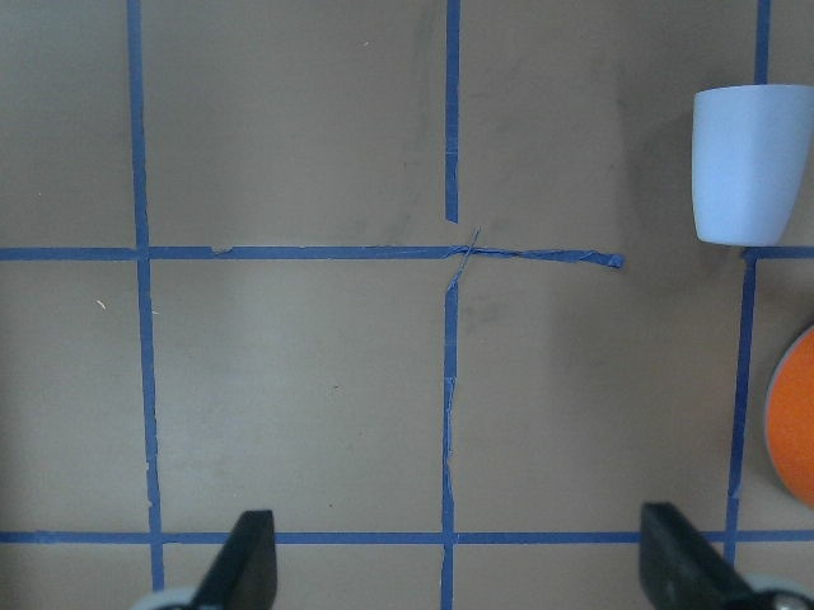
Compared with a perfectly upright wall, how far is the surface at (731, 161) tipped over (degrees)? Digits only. 46
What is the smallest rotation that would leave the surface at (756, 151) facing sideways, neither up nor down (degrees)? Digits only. 68
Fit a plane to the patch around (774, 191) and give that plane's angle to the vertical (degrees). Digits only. 79
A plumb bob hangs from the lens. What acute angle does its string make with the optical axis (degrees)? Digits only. 7
